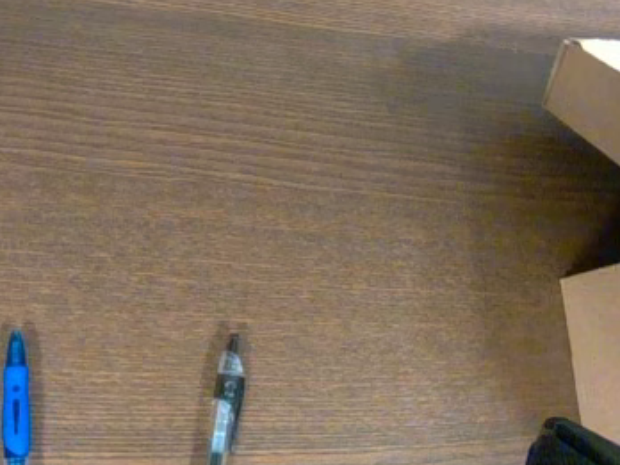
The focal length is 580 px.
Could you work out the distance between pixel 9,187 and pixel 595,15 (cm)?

38.6 centimeters

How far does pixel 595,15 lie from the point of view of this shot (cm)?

40.7 centimeters

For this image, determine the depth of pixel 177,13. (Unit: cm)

33.5 centimeters

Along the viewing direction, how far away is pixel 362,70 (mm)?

353 millimeters

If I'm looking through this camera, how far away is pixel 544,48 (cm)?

38.9 centimeters

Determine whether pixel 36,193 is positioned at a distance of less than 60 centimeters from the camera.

yep

